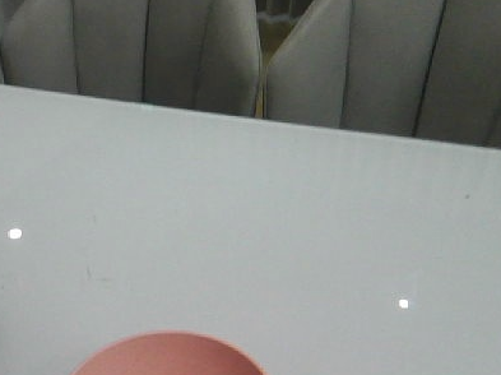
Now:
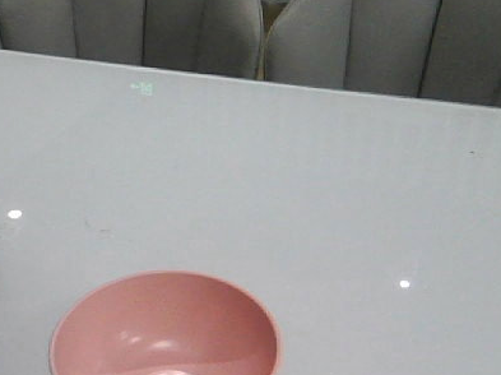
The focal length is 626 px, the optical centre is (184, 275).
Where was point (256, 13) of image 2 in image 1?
[255, 46]
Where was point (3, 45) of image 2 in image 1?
[4, 76]
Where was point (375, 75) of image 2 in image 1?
[372, 108]
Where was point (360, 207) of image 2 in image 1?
[357, 253]
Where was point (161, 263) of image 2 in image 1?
[161, 313]
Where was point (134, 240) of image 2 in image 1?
[135, 289]
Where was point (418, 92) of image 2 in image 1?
[415, 124]
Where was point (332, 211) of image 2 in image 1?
[330, 257]
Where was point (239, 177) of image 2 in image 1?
[238, 222]
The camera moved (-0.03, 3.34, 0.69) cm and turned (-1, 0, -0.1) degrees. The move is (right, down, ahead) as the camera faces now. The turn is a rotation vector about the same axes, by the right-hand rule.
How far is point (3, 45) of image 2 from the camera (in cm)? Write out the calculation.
Match in image 1: (4, 76)
Lens distortion: small
With the camera's turn undone = (4, 76) rotated by (1, 0, 0.1) degrees = (3, 64)
Disparity in y = 64 − 45 = 19 px
Pixels from centre = 64 − 275 = -211 px
Depth = (focal length × move down − pixels from centre × move ahead) ÷ disparity = (626 × 3.34 − (-211) × 0.69) ÷ 19 = (2090.84 − (-145.59)) ÷ 19 = 2236.43 ÷ 19 = 117.7 cm
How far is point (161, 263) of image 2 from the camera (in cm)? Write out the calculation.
Match in image 1: (161, 313)
Lens distortion: small
With the camera's turn undone = (161, 313) rotated by (1, 0, 0.1) degrees = (161, 302)
Disparity in y = 302 − 263 = 39 px
Pixels from centre = 302 − 275 = 27 px
Depth = (focal length × move down − pixels from centre × move ahead) ÷ disparity = (626 × 3.34 − 27 × 0.69) ÷ 39 = (2090.84 − 18.63) ÷ 39 = 2072.21 ÷ 39 = 53.1 cm
